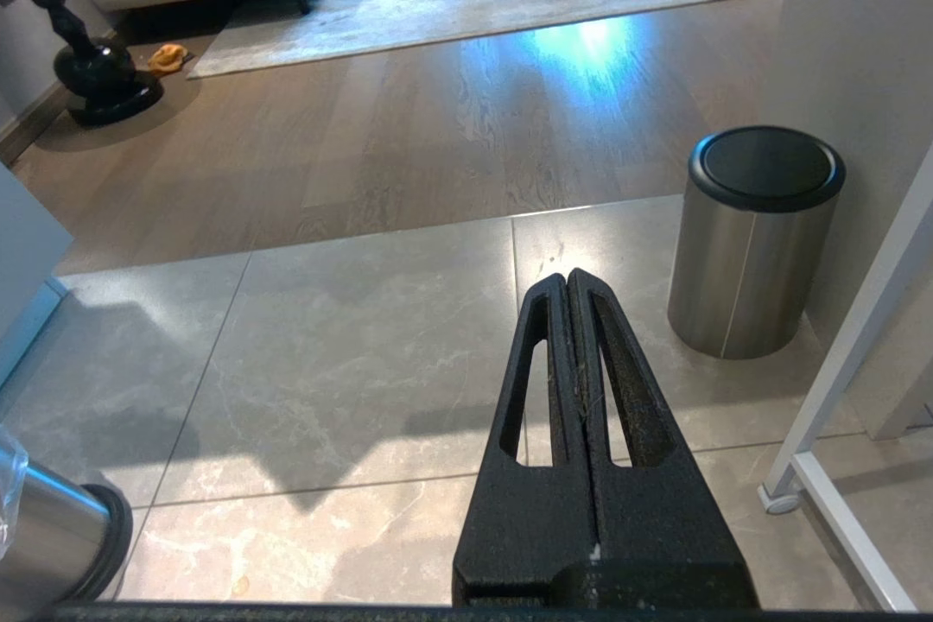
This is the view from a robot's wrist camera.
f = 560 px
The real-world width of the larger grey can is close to 20.4 cm.
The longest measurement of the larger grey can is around 36.1 cm.
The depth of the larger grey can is 73.9 cm.
